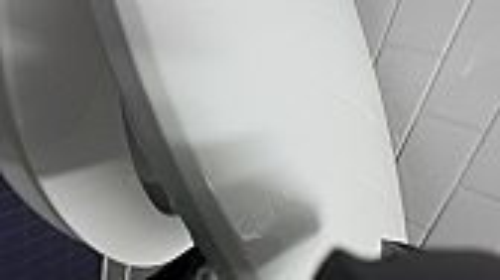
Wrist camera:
From the camera's viewpoint, the farther of point 25,215 and point 412,93 is point 25,215.
The depth of point 486,141 is 33.2 cm.
Comparing point 61,254 and point 489,129, the smaller distance from the camera belongs to point 489,129.
From the viewpoint of this photo, point 426,55 is 35.5 cm away.
From where the picture was taken, point 36,260 is about 68.6 cm away.
